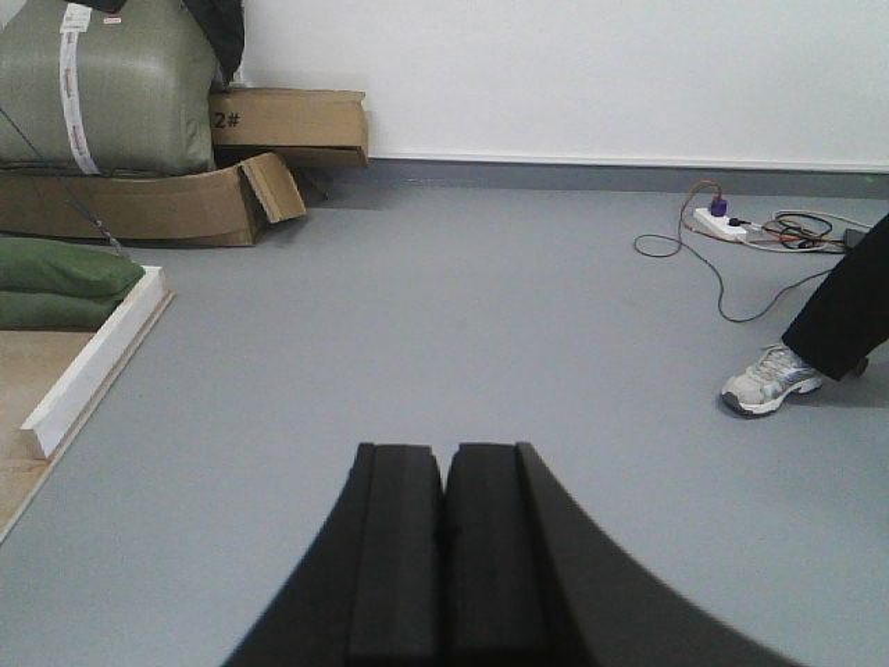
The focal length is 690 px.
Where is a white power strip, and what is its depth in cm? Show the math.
Location: (717, 225)
Endpoints: (695, 210), (743, 238)
Span in pixels = √((743 - 695)² + (238 - 210)²) = 56 px
Physical span ≈ 20.2 cm
Depth = focal length · physical span / span in pixels = 690 · 20.2 / 56 = 248.9 cm
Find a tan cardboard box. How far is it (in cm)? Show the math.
Location: (316, 128)
Endpoints: (288, 89), (288, 164)
Span in pixels = 164 - 89 = 75 px
Physical span ≈ 25.6 cm
Depth = focal length · physical span / span in pixels = 690 · 25.6 / 75 = 235.5 cm
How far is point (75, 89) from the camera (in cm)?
193.9
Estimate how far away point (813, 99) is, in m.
2.437
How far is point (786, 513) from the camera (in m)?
1.317
